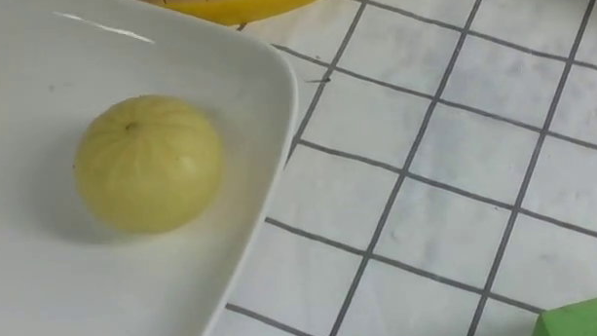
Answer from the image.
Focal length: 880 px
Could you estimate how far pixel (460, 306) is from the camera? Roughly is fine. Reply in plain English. The camera is separated from pixel (460, 306) by 33 centimetres.
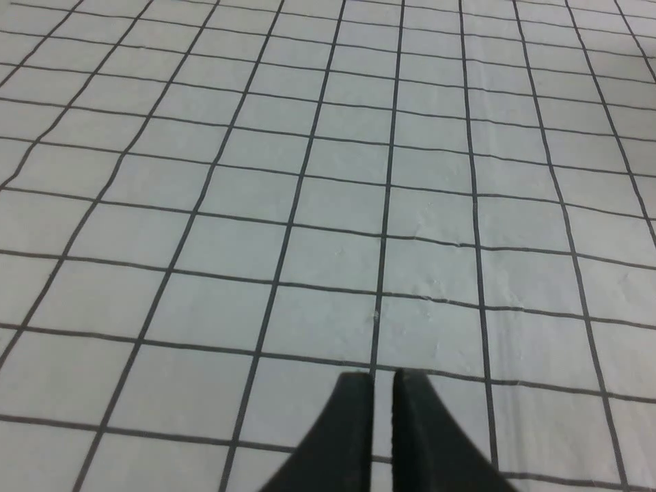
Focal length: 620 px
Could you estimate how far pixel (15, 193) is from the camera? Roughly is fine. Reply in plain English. The camera is separated from pixel (15, 193) by 33 centimetres.
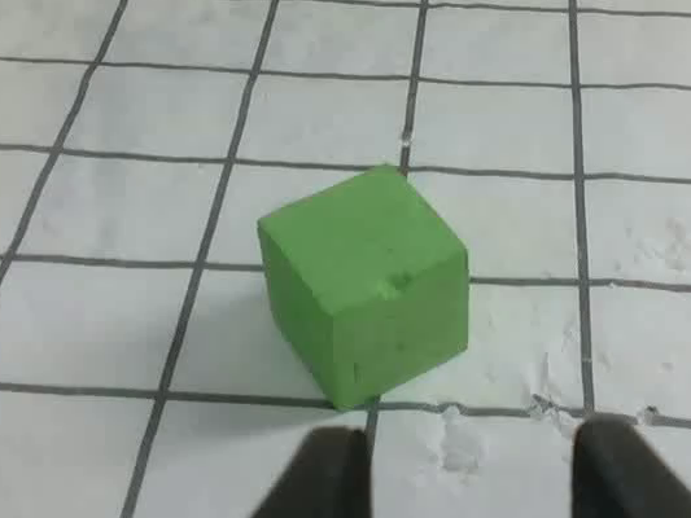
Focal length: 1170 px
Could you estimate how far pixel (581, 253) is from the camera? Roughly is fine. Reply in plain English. The camera is separated from pixel (581, 253) by 29 centimetres.
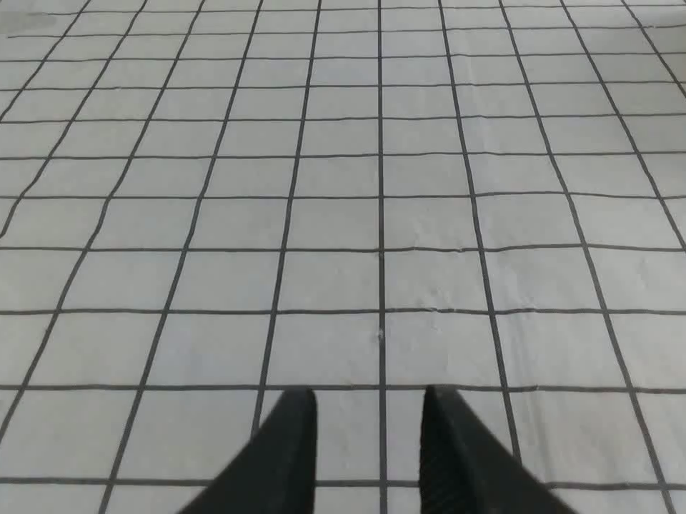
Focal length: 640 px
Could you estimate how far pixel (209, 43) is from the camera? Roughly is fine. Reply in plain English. The camera is separated from pixel (209, 43) by 51 centimetres.
